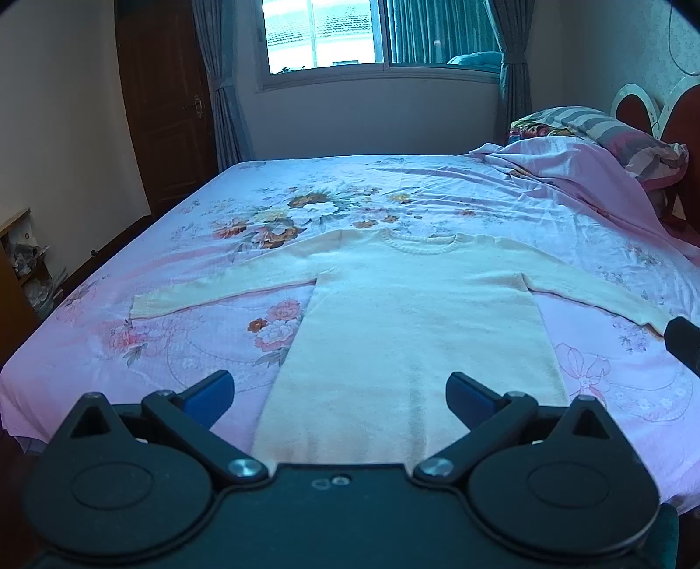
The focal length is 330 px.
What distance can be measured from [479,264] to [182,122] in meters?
2.432

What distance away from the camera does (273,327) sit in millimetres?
490

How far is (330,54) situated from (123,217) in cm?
212.5

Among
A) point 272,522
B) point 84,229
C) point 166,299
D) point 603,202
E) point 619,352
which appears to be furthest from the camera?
point 84,229

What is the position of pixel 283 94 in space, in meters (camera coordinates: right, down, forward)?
(-0.394, -1.358, 1.866)

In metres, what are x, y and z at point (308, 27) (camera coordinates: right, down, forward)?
(-0.231, -1.875, 1.688)

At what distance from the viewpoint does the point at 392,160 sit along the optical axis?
128.0 centimetres

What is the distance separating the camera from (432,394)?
36.3cm

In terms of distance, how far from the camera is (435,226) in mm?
727

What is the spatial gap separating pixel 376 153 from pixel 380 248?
5.251 feet

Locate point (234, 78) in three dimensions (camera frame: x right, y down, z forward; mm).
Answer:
(-743, -1506, 1793)

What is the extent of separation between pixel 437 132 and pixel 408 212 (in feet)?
4.738

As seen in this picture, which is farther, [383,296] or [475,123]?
[475,123]

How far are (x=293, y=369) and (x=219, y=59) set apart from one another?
2184mm

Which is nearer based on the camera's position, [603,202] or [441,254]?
[441,254]

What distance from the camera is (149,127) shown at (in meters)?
2.068

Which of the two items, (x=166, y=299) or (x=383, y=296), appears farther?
(x=166, y=299)

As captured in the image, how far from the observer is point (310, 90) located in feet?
6.020

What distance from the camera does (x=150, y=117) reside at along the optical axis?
2016 mm

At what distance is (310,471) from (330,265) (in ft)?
1.853

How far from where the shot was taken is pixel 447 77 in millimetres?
1681

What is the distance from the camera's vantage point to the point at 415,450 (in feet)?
1.005

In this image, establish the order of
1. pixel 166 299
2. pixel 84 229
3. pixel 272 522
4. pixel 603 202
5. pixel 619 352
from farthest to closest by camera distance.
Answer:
pixel 84 229
pixel 603 202
pixel 166 299
pixel 619 352
pixel 272 522
